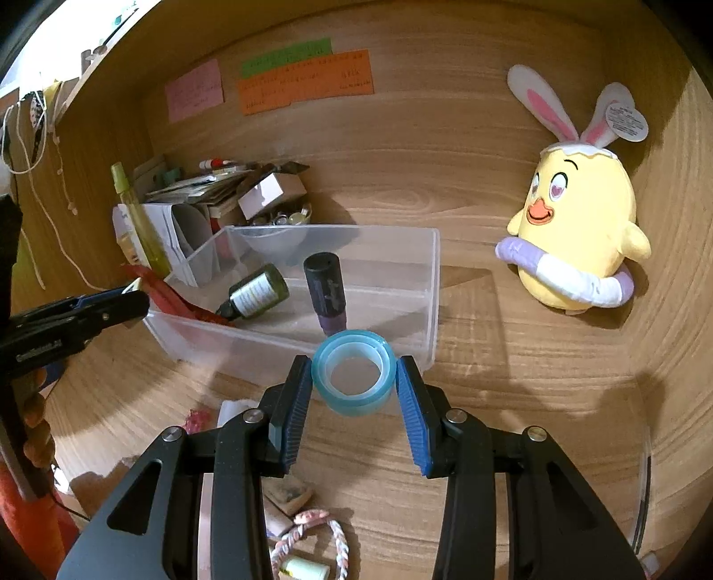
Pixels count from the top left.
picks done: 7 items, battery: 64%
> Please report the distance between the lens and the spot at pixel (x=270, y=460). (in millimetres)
61 millimeters
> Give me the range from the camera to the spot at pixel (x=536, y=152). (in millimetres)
255 millimeters
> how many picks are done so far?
7 items have been picked so far.
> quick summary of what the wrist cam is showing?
A two-jaw gripper is at a roll of tape on a cluttered wooden surface, near a clear plastic bin and a plush toy.
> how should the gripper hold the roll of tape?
Pinch it gently by its outer edges so the ring doesn't get squashed.
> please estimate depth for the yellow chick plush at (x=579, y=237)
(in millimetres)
171 millimeters
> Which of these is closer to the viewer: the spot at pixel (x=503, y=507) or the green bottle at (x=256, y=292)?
the spot at pixel (x=503, y=507)
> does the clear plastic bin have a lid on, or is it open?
It's open at the top, with no lid on.
